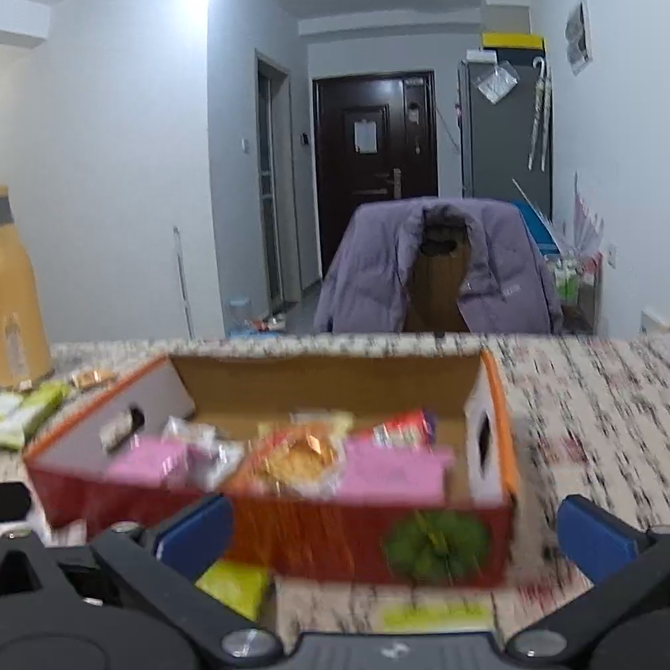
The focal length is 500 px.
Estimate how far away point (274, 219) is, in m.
3.763
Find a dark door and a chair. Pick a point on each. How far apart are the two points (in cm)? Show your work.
Dark door: at (372, 135), depth: about 440.9 cm
Chair: at (439, 279), depth: about 125.6 cm
Offset across the image: about 214.9 cm
Depth offset = 440.9 - 125.6 = 315.3 cm
Distance = sqrt(offset across the image^2 + depth offset^2) = sqrt(214.9^2 + 315.3^2) = 381.6 cm
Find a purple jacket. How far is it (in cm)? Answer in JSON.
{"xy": [493, 287], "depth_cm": 121.0}
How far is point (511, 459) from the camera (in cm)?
27.6
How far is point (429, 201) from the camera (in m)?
1.226
